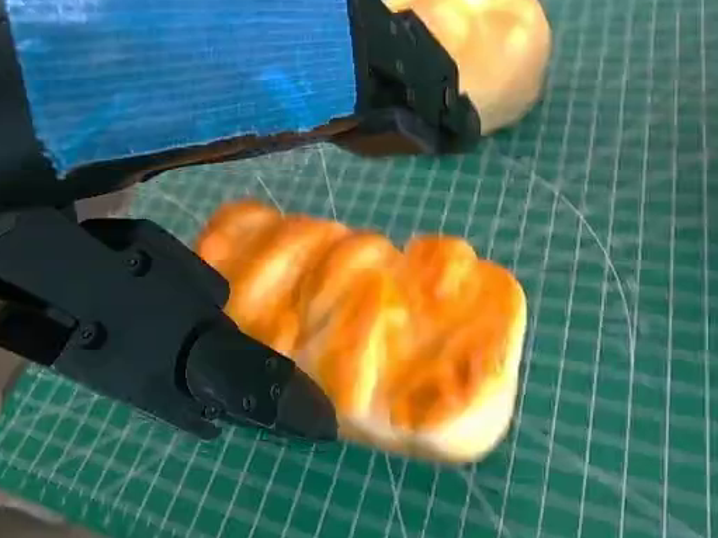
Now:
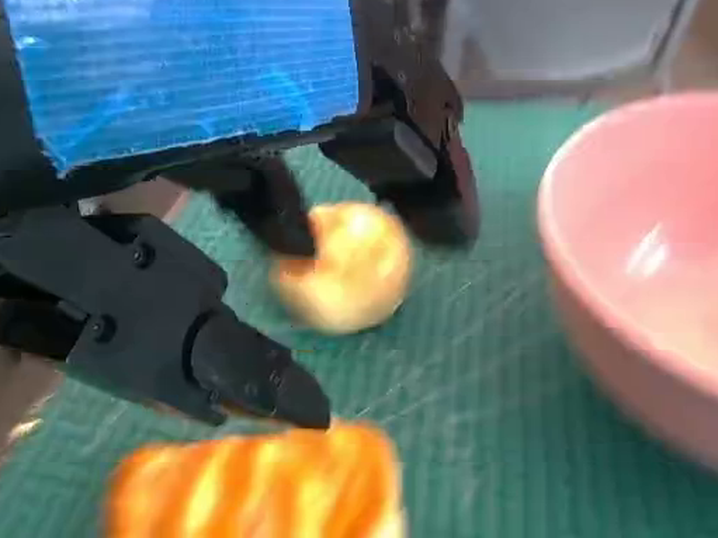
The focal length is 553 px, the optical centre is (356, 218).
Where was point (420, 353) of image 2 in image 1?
[563, 160]
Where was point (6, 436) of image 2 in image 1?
hidden
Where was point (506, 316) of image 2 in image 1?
[690, 111]
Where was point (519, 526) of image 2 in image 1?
[705, 380]
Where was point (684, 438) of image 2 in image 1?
out of view
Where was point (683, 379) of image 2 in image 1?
out of view
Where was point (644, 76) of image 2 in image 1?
out of view
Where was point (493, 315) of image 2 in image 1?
[670, 110]
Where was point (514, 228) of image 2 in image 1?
out of view
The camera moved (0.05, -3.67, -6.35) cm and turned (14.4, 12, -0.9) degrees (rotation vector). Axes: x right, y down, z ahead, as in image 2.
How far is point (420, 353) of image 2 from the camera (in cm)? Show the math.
Match in image 1: (563, 160)
Lens distortion: small
Without the rotation = (563, 160) rotated by (-14.4, -12, 0.9) degrees = (439, 302)
Shift in y = 302 - 353 = -51 px
Pixels from centre = 302 - 218 = 84 px
Depth = (focal length * move down - pixels from centre * move ahead) / shift = (553 * (-3.67) - 84 * (-6.35)) / (-51) = (-2029.51 - (-533.4)) / (-51) = -1496.11 / (-51) = 29.3 cm
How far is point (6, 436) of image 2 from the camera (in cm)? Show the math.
Match in image 1: hidden, so can't triangulate
Depth ~ 26.8 cm
